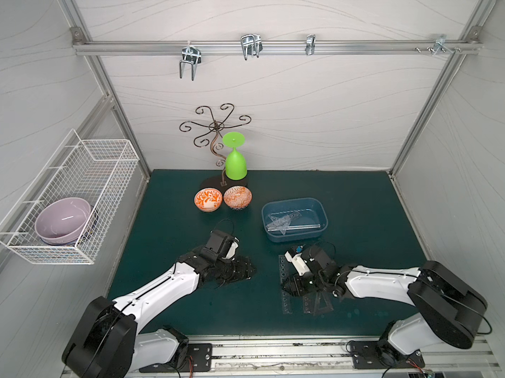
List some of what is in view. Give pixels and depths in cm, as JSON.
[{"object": "thin clear straight ruler", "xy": [282, 227], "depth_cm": 102.4}, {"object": "blue plastic storage box", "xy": [287, 220], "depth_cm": 105.2}, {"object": "aluminium base rail", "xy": [310, 356], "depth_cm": 76.8}, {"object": "white wire basket", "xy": [88, 180], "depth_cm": 77.0}, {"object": "green plastic goblet", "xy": [235, 166], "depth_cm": 94.0}, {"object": "brown metal cup stand", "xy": [221, 181], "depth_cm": 115.5}]
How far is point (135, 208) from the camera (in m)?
1.164
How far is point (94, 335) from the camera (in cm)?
44.7
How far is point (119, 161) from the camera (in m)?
0.712
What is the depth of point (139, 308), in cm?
45.7
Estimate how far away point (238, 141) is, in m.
0.867
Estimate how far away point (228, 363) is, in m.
0.746
